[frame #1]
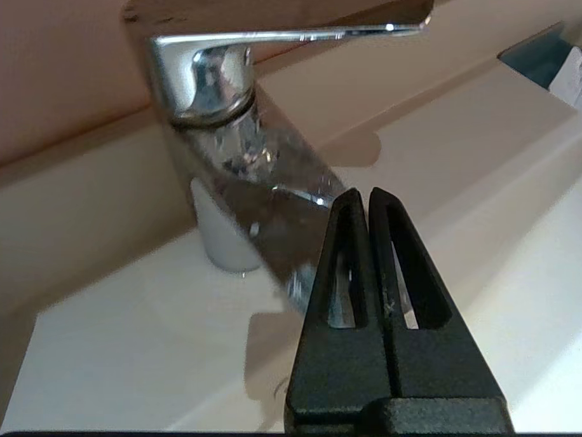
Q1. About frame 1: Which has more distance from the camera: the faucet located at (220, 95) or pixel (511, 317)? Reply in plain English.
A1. Looking at pixel (511, 317) and the faucet located at (220, 95), the one further back is pixel (511, 317).

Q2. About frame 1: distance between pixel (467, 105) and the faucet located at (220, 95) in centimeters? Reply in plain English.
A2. A string stretched from pixel (467, 105) to the faucet located at (220, 95) would measure 25.2 cm.

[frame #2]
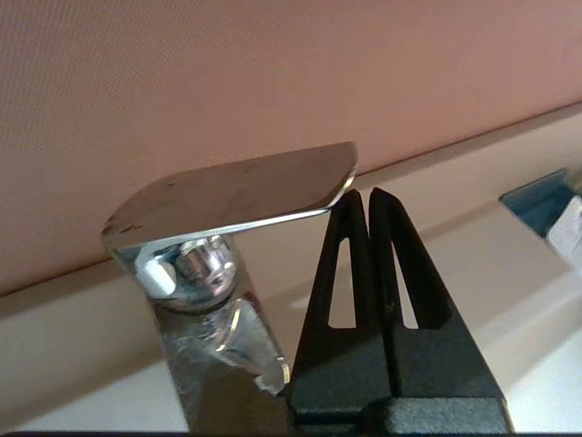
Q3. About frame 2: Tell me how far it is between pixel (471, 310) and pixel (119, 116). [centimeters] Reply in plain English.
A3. The straight-line distance between pixel (471, 310) and pixel (119, 116) is 27.7 cm.

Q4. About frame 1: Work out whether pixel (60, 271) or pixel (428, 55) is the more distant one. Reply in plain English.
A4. Given pixel (60, 271) and pixel (428, 55), the farther one from the lens is pixel (428, 55).

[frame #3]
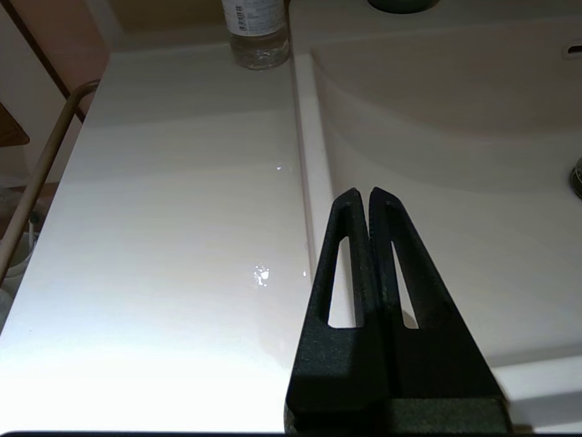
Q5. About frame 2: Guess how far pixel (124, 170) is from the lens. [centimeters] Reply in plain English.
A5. Pixel (124, 170) appears at a camera distance of 21.2 cm.

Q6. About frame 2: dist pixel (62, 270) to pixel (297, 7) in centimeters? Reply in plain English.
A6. Measured in 3D, the distance from pixel (62, 270) to pixel (297, 7) is 18.4 cm.

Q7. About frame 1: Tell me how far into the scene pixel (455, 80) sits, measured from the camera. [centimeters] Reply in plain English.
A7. Pixel (455, 80) lies at roughly 35.8 cm from the camera.

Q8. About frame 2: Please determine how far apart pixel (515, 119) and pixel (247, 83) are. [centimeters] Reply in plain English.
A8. The vector from pixel (515, 119) to pixel (247, 83) has a length of 24.4 cm.

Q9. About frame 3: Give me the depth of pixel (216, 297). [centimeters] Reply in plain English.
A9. From where the picture was taken, pixel (216, 297) is about 29.8 cm away.

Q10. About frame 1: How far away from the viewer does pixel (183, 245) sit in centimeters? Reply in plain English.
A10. Measured from the camera, pixel (183, 245) is 29.8 cm away.

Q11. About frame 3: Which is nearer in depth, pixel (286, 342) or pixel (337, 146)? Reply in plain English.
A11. Measured from the camera, the closer of pixel (286, 342) and pixel (337, 146) is pixel (286, 342).

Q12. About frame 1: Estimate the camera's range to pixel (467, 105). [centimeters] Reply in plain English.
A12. The distance between the camera and pixel (467, 105) comes out to 34.3 cm.

